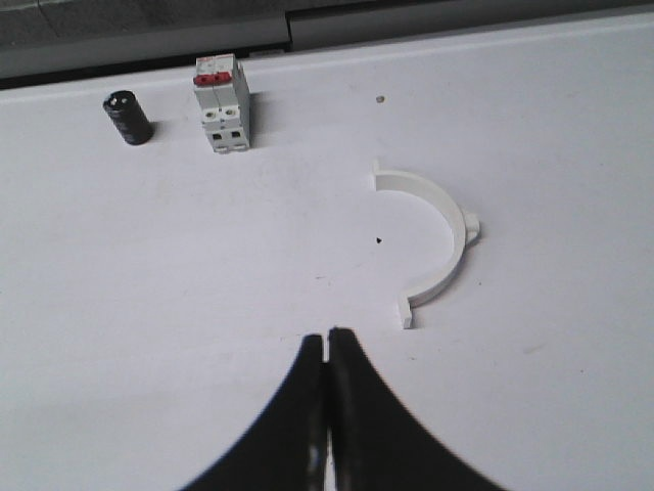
Q: Depth to the point at (x=649, y=265), please. Answer in inches. Round it. Tell me briefly.
A: 15 inches from the camera.
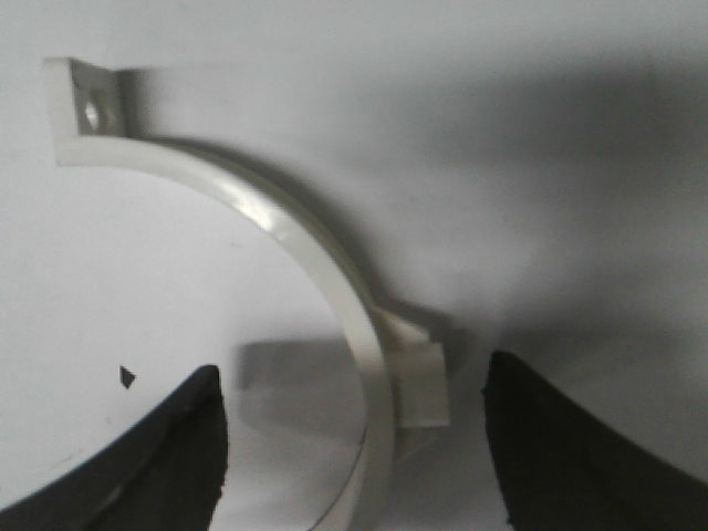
Q: Depth to the point at (x=475, y=38), please. Answer in inches. Round it. Tell me briefly.
A: 5 inches from the camera.
